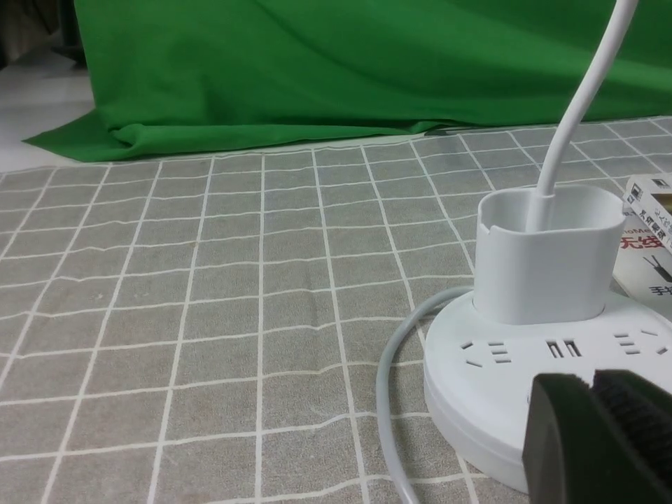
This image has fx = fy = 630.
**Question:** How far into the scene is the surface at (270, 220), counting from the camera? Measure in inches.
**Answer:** The surface at (270, 220) sits about 21.5 in away.

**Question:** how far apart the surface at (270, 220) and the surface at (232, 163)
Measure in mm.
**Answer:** Around 135 mm.

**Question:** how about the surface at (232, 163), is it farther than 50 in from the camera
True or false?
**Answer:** false

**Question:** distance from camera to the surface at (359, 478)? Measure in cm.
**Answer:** About 30.5 cm from the camera.

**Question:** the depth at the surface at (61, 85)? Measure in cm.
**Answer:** Roughly 89.9 cm.

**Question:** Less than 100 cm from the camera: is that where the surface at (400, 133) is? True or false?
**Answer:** true

